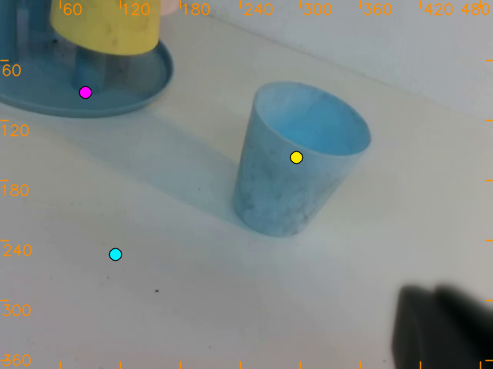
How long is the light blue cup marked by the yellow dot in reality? 108 millimeters
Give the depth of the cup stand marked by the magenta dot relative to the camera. 383 millimeters
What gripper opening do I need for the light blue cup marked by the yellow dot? 69 millimeters
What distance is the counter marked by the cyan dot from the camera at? 282 millimeters
